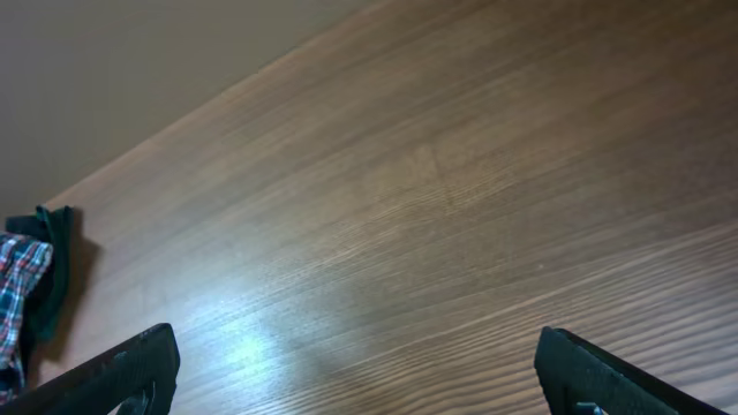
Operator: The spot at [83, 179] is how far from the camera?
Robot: 28.8 inches
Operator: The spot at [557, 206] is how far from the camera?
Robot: 15.5 inches
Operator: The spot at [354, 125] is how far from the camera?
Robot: 20.9 inches
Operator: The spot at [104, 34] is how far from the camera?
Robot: 20.3 inches
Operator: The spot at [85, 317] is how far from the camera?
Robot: 23.6 inches
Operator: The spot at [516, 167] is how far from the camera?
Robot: 16.7 inches
